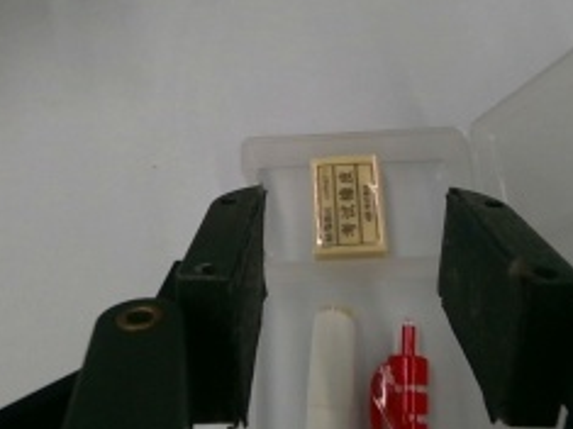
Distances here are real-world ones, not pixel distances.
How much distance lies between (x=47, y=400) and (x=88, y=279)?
0.12 metres

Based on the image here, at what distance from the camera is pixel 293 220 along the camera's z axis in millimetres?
180

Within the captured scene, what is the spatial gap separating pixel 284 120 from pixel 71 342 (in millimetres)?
103

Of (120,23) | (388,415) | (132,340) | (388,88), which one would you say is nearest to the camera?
(132,340)

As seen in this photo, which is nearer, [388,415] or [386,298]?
[388,415]

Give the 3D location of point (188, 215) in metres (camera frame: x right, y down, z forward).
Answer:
(-0.033, 0.000, 0.184)

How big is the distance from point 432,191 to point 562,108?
0.05m

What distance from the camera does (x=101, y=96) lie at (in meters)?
0.20

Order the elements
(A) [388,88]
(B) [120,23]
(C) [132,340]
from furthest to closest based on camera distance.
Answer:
1. (B) [120,23]
2. (A) [388,88]
3. (C) [132,340]

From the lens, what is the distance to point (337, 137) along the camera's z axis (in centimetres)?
19.0

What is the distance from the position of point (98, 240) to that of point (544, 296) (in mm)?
151

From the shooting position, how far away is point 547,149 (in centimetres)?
15.8

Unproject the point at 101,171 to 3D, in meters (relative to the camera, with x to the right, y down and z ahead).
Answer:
(-0.067, -0.016, 0.193)

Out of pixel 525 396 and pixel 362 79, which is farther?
pixel 362 79

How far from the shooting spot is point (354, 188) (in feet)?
0.55

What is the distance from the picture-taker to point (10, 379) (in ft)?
0.56

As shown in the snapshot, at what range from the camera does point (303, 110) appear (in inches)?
7.67

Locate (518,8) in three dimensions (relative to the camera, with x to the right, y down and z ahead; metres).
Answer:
(0.092, -0.082, 0.204)

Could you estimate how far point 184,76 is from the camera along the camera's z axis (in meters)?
0.20

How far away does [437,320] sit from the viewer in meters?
0.17

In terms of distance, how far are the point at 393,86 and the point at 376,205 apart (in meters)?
0.06

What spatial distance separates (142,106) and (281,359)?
107 millimetres

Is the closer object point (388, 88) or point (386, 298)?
point (386, 298)
